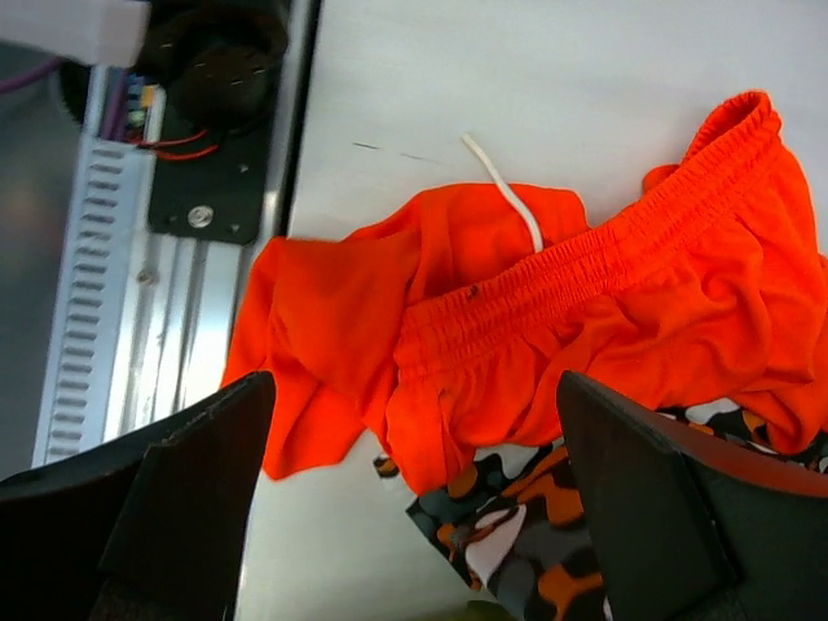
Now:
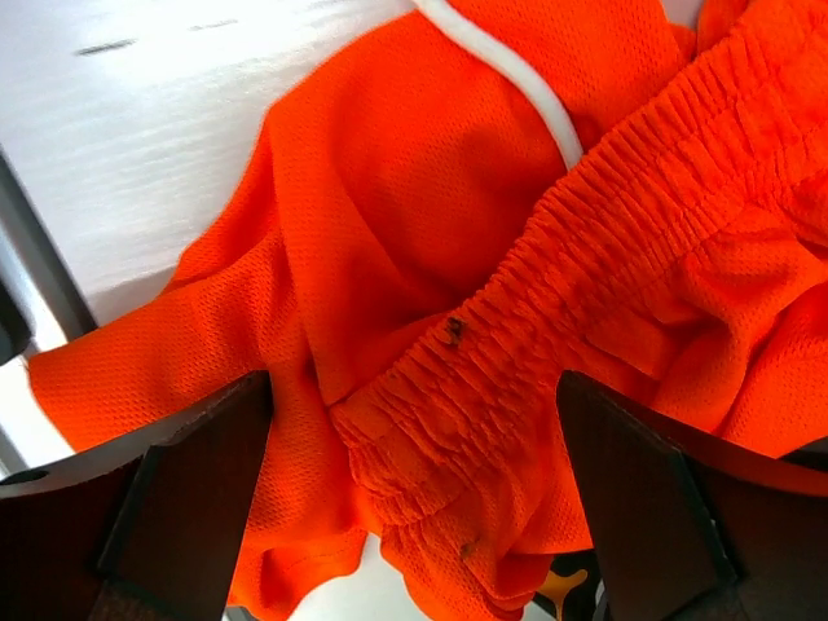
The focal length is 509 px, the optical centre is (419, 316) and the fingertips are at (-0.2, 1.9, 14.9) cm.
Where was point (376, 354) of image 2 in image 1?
[435, 293]
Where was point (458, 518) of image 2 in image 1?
[445, 377]
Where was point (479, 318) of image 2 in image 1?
[484, 293]
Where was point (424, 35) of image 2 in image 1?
[494, 192]
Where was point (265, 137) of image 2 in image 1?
[414, 200]
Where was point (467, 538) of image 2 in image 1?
[446, 388]
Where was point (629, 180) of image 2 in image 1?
[559, 266]
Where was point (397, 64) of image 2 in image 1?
[480, 196]
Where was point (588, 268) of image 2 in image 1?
[533, 297]
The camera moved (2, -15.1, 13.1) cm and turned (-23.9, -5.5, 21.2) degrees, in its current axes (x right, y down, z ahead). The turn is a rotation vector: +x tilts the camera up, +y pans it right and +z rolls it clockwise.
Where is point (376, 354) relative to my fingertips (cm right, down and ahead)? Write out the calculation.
In image 1: (435, 293)
Lens distortion: small
Corrected for the turn = (435, 293) rotated by (23.9, 5.5, -21.2) degrees = (435, 52)
Shift in y = 52 - 354 = -302 px
Pixels from centre = 52 - 316 = -264 px
Depth = (focal length × move down - pixels from centre × move ahead) / shift = (509 × (-15.1) - (-264) × 13.1) / (-302) = (-7685.9 - (-3458.4)) / (-302) = -4227.5 / (-302) = 14.0 cm
Right of the camera = (x - centre x) × depth / focal length = (376 - 419) × 14.0 / 509 = -1.2 cm
Down from the camera = (y - centre y) × depth / focal length = (354 - 316) × 14.0 / 509 = 1.0 cm
Offset = (right, down, depth) - fingertips = (-1.2, 1.0, 14.0) - (-0.2, 1.9, 14.9) = (-1.0, -0.9, -0.9) cm
Between the fingers? maybe
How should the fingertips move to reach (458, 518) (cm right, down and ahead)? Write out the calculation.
In image 1: (445, 377)
Lens distortion: small
Corrected for the turn = (445, 377) rotated by (23.9, 5.5, -21.2) degrees = (477, 140)
Shift in y = 140 - 518 = -378 px
Pixels from centre = 140 - 316 = -176 px
Depth = (focal length × move down - pixels from centre × move ahead) / shift = (509 × (-15.1) - (-176) × 13.1) / (-378) = (-7685.9 - (-2305.6)) / (-378) = -5380.3 / (-378) = 14.2 cm
Right of the camera = (x - centre x) × depth / focal length = (458 - 419) × 14.2 / 509 = 1.1 cm
Down from the camera = (y - centre y) × depth / focal length = (518 - 316) × 14.2 / 509 = 5.6 cm
Offset = (right, down, depth) - fingertips = (1.1, 5.6, 14.2) - (-0.2, 1.9, 14.9) = (1.3, 3.7, -0.7) cm
Between the fingers? no
